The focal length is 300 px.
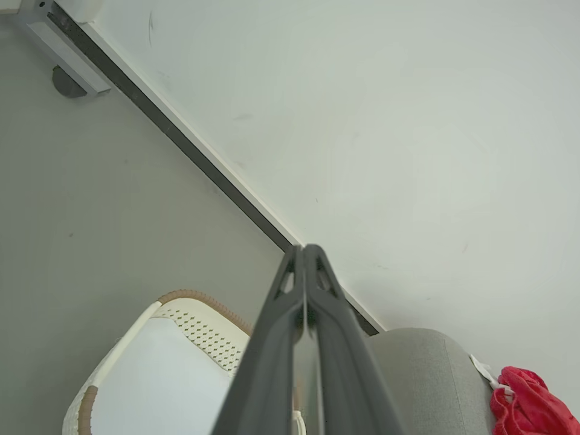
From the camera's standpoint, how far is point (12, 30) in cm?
56.8

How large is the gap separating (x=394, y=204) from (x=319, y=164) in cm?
22.3

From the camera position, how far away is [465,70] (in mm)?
578

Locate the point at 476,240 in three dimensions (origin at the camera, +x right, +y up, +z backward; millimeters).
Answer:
(500, -60, -767)

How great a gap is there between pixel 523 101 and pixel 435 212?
0.30 meters

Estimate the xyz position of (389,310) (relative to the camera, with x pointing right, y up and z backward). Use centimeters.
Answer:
(33.6, -31.5, -96.8)

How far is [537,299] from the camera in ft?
2.71

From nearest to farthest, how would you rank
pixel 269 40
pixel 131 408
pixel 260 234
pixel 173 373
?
1. pixel 131 408
2. pixel 173 373
3. pixel 269 40
4. pixel 260 234

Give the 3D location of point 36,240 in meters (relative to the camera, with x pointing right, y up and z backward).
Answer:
(-0.389, -0.035, -0.448)

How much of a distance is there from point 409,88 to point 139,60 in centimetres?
61.0

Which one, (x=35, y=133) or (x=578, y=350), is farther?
(x=578, y=350)

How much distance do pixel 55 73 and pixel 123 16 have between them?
7.59 inches

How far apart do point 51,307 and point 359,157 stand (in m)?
0.65

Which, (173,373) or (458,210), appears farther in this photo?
(458,210)

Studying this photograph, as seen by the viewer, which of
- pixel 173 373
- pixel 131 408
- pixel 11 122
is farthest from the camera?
pixel 11 122

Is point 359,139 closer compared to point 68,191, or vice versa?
point 68,191

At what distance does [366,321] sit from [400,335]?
0.28 metres

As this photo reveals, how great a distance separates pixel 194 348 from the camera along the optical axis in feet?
1.60

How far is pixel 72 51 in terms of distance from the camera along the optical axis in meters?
0.58

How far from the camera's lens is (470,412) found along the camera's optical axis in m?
0.51

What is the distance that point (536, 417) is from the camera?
0.52 m

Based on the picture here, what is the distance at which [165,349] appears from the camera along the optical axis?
445 mm

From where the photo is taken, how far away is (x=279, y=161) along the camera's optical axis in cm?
76.2
